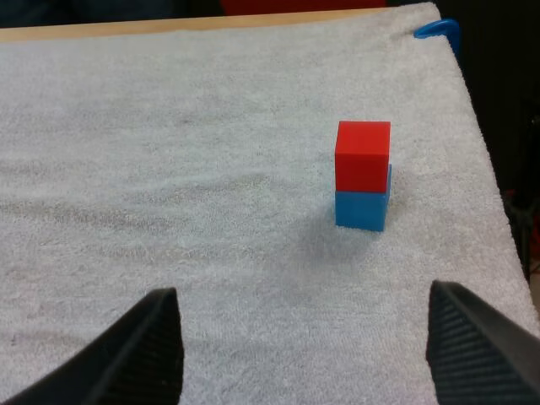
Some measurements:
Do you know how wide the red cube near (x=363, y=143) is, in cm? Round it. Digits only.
4
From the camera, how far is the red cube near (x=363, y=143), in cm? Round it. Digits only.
38
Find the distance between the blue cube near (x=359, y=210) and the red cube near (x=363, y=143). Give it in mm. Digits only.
58
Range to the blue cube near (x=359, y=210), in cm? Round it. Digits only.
41
